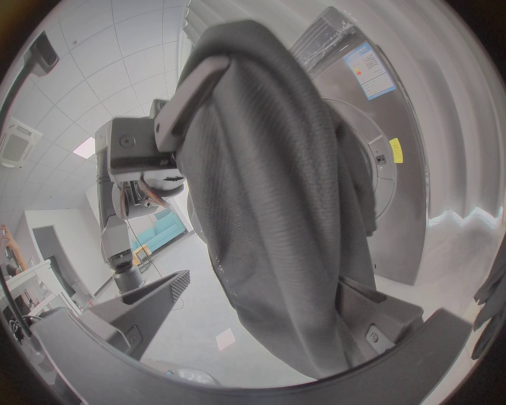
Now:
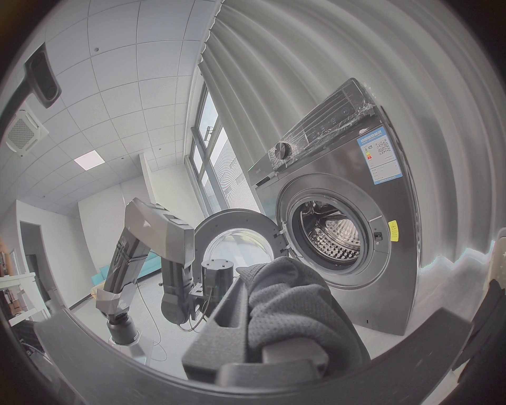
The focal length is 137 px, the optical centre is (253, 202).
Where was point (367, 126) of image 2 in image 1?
[351, 44]
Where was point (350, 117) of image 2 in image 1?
[332, 37]
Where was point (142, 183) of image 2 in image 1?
hidden
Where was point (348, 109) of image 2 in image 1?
[329, 31]
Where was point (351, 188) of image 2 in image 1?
[346, 109]
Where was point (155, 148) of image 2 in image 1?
hidden
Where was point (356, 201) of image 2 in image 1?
[353, 122]
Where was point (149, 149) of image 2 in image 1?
hidden
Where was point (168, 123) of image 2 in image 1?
[161, 93]
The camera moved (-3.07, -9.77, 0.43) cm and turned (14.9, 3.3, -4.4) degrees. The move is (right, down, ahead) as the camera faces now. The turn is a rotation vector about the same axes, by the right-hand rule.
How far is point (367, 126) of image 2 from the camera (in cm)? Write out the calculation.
Same point in image 1: (351, 44)
Lens distortion: too large to triangulate
Depth by eye ~ 21.3 cm
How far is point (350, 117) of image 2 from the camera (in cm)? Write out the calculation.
Same point in image 1: (332, 37)
Lens distortion: too large to triangulate
Depth by eye ~ 22.8 cm
